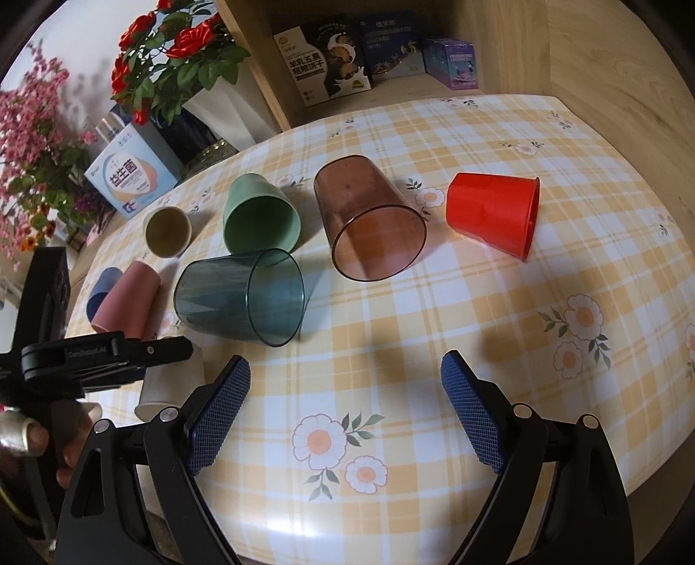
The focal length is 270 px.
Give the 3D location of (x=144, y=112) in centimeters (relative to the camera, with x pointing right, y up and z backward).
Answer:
(-37.5, 33.3, -31.7)

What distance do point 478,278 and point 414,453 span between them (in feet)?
0.43

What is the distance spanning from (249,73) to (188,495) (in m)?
0.51

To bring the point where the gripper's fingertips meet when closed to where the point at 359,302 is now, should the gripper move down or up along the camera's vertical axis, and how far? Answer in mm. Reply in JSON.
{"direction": "up", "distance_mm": 26}

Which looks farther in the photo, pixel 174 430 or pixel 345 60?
pixel 345 60

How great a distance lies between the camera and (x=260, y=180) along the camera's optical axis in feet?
0.81

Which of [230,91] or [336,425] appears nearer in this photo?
[336,425]

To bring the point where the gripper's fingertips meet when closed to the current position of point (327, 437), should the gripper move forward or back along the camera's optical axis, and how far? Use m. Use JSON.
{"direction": "forward", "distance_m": 0.029}

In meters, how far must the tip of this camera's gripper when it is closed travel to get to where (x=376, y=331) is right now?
0.06

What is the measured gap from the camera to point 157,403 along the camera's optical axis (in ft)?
0.47

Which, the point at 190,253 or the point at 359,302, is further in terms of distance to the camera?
the point at 190,253

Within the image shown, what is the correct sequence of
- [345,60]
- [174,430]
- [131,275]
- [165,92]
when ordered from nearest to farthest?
1. [174,430]
2. [131,275]
3. [165,92]
4. [345,60]

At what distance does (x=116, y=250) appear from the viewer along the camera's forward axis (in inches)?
18.39

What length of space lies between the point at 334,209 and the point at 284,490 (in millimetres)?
200

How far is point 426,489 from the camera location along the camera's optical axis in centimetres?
12.2

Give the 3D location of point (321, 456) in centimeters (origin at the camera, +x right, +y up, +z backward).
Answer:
(-1.4, -11.0, -15.2)

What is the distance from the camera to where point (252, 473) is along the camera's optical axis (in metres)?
0.15

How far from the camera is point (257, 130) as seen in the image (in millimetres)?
443

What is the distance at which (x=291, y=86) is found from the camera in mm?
465

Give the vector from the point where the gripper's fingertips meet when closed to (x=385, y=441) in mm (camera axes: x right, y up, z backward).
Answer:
(25, -58, -18)

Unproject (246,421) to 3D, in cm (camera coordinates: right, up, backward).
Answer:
(-7.4, -10.1, -17.9)

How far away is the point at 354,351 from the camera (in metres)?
0.18

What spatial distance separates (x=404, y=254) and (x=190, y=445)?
0.579ft

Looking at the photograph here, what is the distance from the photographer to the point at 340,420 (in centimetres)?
16.2

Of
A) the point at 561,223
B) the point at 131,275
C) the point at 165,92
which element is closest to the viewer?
the point at 561,223

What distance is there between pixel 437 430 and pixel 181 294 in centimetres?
20.7

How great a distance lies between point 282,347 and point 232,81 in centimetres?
39.1
